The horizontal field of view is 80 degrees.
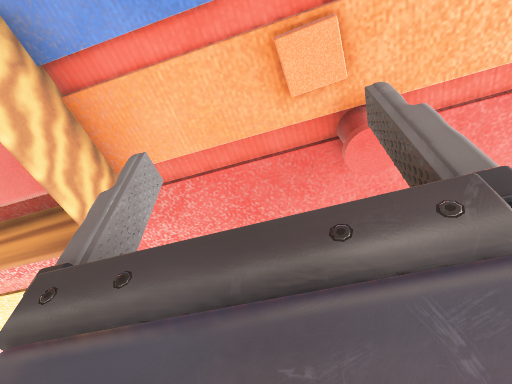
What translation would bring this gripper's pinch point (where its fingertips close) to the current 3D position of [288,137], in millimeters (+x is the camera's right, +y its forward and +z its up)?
(47, 278, 50)

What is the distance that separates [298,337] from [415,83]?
16.26 inches

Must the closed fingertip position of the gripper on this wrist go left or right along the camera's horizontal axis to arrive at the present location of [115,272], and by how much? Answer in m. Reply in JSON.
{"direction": "left", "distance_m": 0.033}

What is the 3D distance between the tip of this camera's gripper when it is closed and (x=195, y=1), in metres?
0.251

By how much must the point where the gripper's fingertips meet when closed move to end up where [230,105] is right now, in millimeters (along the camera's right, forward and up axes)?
(-32, 240, 85)

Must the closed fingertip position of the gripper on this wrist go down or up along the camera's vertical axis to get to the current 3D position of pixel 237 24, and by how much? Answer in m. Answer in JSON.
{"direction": "up", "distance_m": 0.162}

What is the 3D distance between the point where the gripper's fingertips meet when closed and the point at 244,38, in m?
0.241

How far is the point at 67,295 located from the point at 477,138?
0.511m

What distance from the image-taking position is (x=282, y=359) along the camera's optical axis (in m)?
0.046

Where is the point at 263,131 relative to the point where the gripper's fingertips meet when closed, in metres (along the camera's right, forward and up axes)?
(0.011, 0.263, 0.056)

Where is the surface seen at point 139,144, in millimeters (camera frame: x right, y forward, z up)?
(-165, 429, 67)

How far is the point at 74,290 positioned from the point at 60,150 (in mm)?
358

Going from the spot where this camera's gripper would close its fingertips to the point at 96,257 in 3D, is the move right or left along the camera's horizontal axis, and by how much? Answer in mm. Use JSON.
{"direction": "left", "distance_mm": 55}

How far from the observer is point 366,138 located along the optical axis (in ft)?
1.172

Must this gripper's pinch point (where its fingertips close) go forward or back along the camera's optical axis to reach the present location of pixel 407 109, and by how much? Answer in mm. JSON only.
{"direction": "back", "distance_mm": 43}

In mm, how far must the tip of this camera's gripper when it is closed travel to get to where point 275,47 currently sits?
243

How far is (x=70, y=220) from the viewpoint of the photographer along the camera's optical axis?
46.3 centimetres

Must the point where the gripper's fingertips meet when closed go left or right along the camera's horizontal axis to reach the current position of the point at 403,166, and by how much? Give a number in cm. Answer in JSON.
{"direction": "right", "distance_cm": 5.4}

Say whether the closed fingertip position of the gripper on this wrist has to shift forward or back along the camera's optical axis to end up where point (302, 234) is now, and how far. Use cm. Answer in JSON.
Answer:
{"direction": "back", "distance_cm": 8.9}

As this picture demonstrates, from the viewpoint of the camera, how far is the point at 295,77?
359 millimetres
